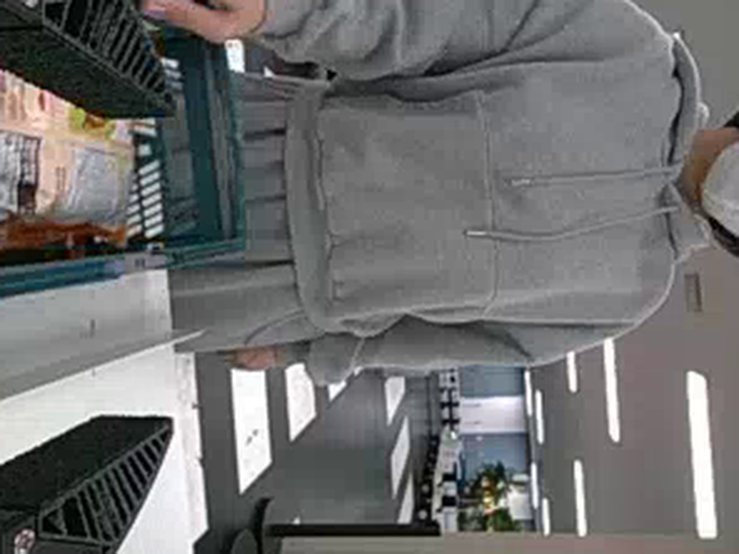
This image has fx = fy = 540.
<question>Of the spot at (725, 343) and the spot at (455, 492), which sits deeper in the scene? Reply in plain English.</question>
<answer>My answer is the spot at (455, 492).</answer>
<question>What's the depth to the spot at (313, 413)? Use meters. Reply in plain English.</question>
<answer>It's about 3.68m away.</answer>
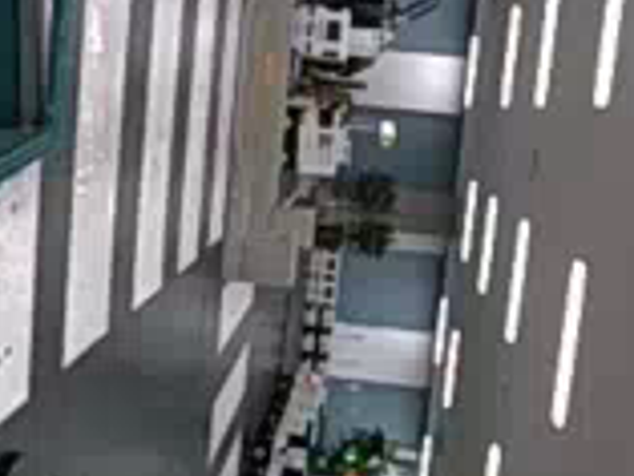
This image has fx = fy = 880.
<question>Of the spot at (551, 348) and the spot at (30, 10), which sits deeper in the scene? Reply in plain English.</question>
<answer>My answer is the spot at (551, 348).</answer>
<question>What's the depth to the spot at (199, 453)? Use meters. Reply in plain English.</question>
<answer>It's about 6.65m away.</answer>
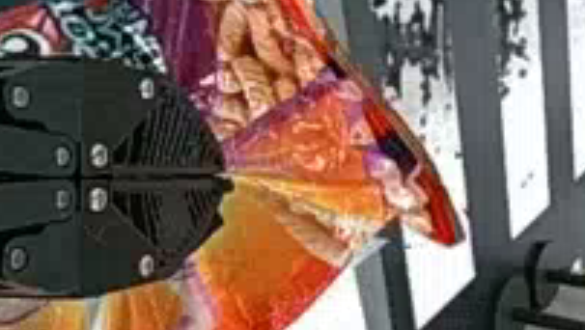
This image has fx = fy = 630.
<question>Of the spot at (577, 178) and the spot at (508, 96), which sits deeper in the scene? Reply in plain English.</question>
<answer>My answer is the spot at (577, 178).</answer>
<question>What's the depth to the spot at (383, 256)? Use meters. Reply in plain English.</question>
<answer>It's about 1.91m away.</answer>
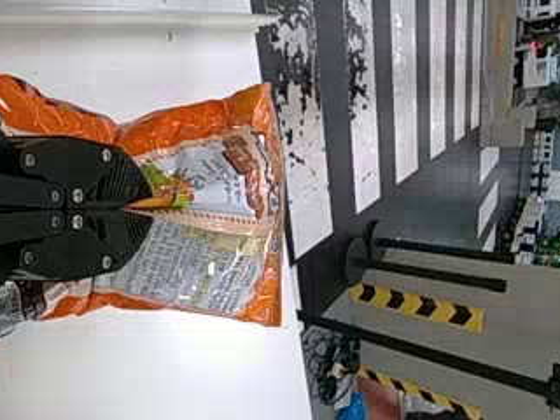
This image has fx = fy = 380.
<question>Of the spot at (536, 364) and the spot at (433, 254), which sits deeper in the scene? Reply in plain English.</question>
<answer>My answer is the spot at (433, 254).</answer>
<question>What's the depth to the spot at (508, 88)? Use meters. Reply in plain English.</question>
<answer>It's about 6.27m away.</answer>
